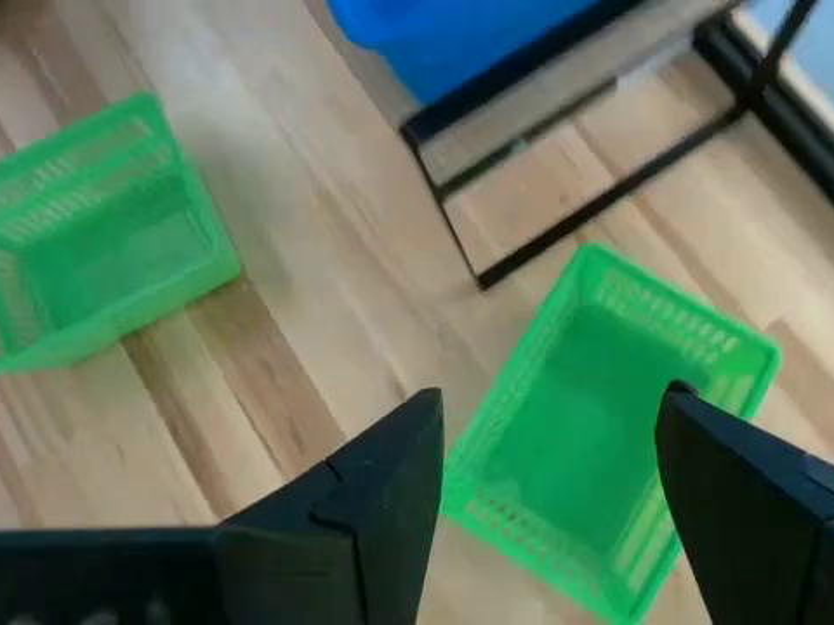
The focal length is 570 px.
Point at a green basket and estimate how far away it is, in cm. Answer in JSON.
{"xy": [82, 243], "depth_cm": 36.6}
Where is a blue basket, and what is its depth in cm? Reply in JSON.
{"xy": [442, 40], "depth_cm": 16.2}
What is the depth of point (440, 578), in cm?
31.4
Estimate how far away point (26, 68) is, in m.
0.40
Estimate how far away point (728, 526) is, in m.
0.08
